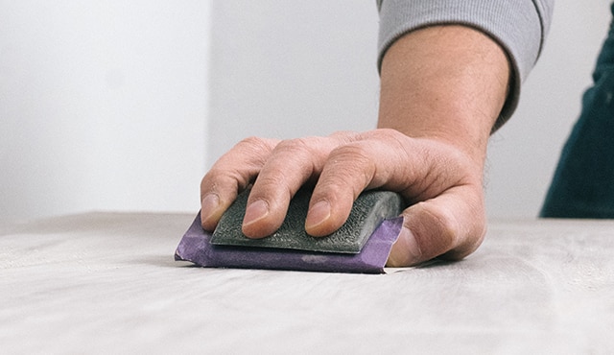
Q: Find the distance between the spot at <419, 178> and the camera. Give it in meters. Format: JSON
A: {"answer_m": 0.610}
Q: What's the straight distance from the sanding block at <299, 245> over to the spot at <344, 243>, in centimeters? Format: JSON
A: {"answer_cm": 2.3}
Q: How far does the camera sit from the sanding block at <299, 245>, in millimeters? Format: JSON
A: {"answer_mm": 540}
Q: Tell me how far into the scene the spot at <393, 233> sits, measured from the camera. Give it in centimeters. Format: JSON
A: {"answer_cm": 55.0}
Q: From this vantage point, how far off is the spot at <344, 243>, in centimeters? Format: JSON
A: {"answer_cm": 53.4}
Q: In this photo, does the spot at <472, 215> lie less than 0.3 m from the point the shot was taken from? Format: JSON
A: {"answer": false}
